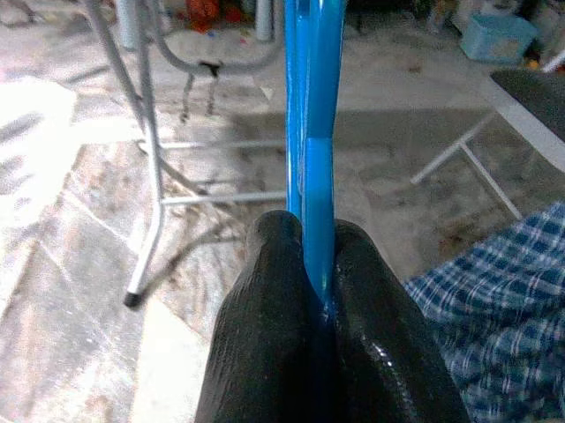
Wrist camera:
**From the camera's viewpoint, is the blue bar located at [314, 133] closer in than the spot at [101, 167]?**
yes

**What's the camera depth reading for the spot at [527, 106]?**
That's 74.9 cm.

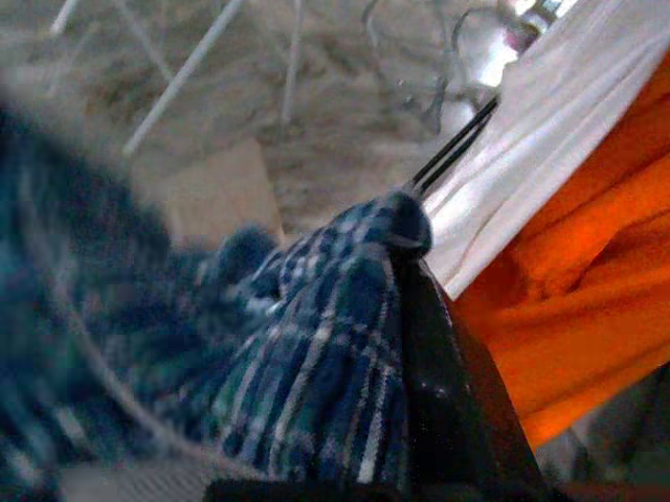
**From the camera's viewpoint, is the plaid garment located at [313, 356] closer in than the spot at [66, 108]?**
yes

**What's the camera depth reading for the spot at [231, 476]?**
That's 6.7 cm.

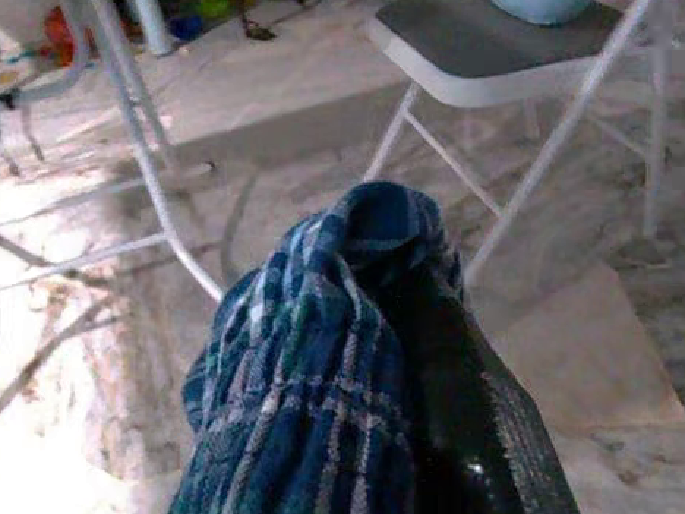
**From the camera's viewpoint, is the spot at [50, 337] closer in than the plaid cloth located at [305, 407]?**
no

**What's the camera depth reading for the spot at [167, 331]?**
That's 108.6 cm.

